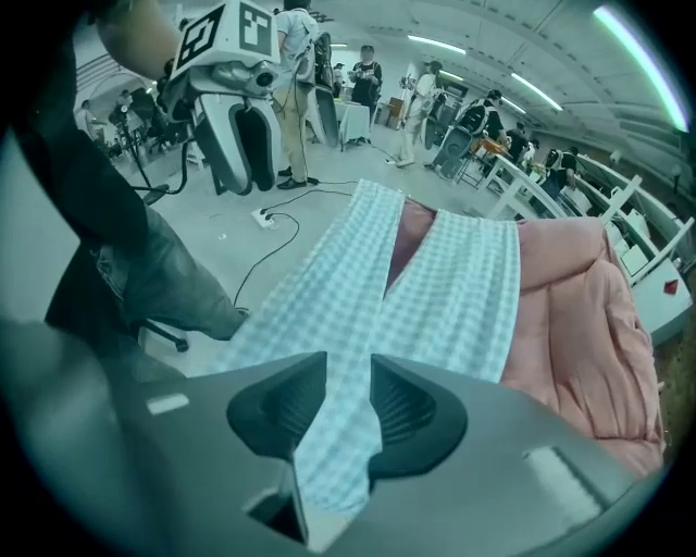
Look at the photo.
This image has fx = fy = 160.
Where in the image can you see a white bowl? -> not in frame
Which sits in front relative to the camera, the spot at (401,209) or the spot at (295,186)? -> spot at (401,209)
